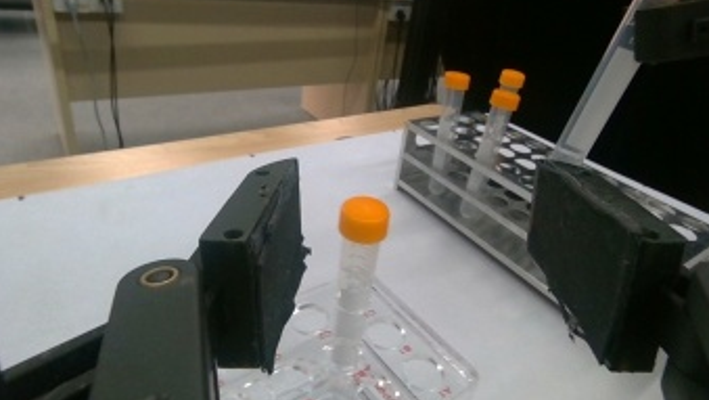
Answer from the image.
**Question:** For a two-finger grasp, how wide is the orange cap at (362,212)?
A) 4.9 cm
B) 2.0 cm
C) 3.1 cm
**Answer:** B

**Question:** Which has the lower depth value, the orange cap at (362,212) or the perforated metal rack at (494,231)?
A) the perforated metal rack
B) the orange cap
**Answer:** B

